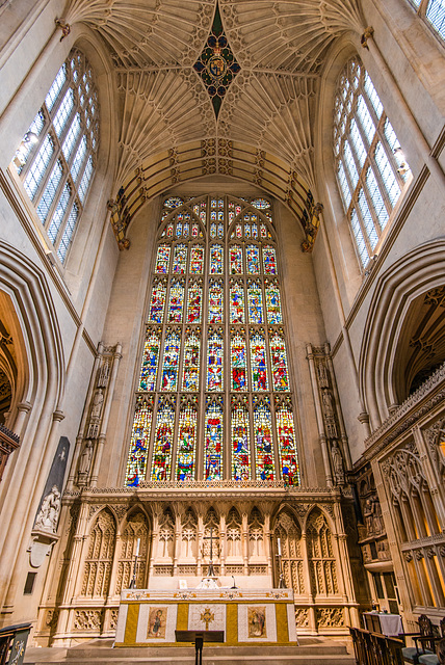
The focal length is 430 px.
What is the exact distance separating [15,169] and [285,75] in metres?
10.7

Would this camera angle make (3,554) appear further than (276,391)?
No

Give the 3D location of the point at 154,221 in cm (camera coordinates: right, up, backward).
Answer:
(-276, 449, -1745)

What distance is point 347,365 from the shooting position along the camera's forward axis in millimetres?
11852

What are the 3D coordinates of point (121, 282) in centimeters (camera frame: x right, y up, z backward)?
(-366, 182, -1555)

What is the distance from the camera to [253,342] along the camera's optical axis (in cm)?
1476

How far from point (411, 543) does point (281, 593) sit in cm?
249

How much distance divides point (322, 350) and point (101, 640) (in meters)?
9.47

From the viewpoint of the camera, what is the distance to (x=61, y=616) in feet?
30.8

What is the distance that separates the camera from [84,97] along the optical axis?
13578 mm

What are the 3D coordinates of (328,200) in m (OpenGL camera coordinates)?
(3.43, 4.31, -14.00)

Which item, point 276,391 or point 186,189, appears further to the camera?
point 186,189

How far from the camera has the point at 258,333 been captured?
14.9m

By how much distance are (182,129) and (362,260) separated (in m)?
8.98

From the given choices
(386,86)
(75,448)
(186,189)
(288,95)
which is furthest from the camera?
(186,189)

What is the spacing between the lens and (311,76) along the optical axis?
1520cm

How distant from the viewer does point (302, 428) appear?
1255 centimetres

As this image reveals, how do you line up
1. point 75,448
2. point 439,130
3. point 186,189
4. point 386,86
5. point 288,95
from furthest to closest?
point 186,189 → point 288,95 → point 75,448 → point 386,86 → point 439,130

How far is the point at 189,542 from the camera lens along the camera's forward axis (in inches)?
411

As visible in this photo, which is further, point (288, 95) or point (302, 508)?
point (288, 95)

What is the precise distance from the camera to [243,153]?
57.0ft

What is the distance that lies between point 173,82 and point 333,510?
15057mm

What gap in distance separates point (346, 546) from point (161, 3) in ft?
54.2
